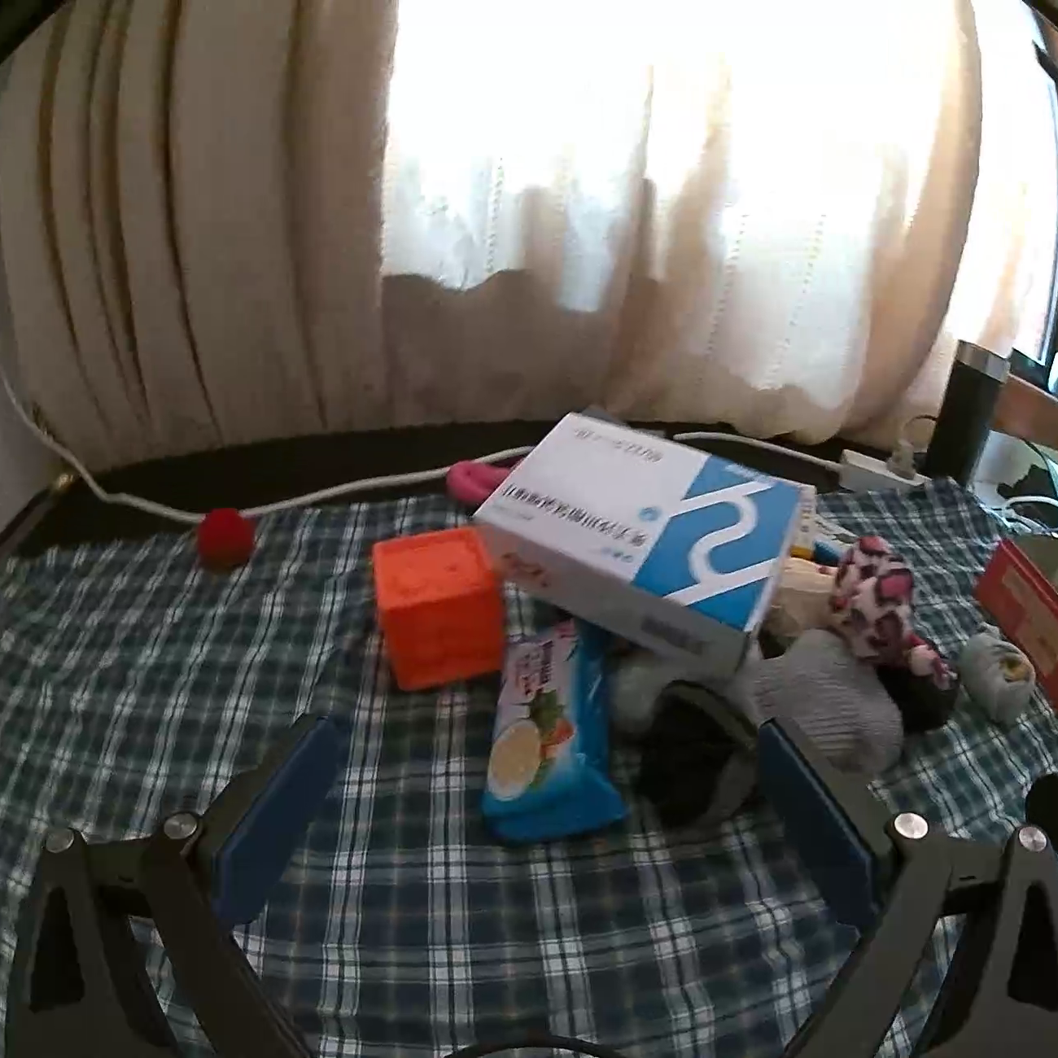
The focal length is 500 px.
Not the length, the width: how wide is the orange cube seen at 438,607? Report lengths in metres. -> 0.052 m
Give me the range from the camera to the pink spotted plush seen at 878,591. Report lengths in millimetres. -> 174 mm
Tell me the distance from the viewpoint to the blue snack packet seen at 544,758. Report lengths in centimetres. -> 16.3 cm
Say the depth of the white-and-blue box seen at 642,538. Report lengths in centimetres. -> 17.1 cm
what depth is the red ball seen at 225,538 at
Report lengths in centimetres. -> 26.8 cm
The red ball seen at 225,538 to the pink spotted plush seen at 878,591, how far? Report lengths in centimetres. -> 35.1 cm
